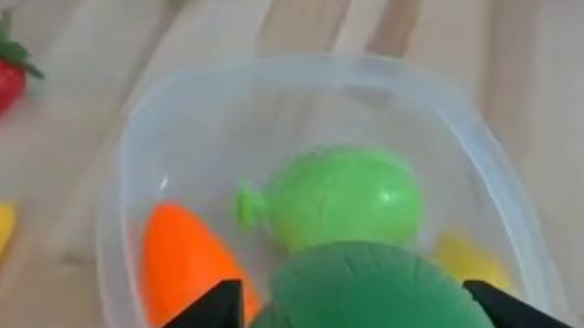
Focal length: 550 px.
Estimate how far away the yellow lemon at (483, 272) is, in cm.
23.5
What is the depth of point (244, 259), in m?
0.242
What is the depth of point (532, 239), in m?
0.230
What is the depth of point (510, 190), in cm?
24.0
